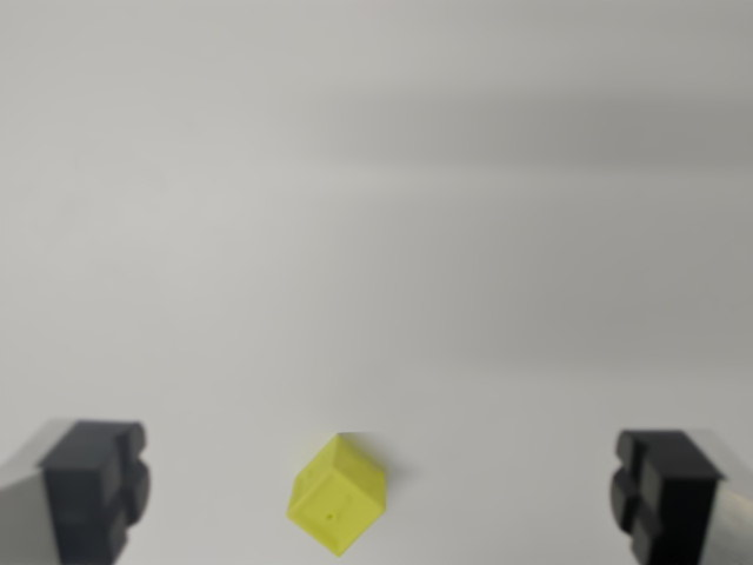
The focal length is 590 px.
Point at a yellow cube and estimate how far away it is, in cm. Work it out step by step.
Location: (338, 493)
Opposite edges: (306, 531), (376, 454)
Span in the image = √((376 - 306)² + (531 - 454)²) = 104 px
Real span ≈ 8.4 cm
Depth = focal length · real span / span in the image = 590 · 8.4 / 104 = 47.7 cm
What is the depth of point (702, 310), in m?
0.480
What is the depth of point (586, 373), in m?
0.490
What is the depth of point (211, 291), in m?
0.468
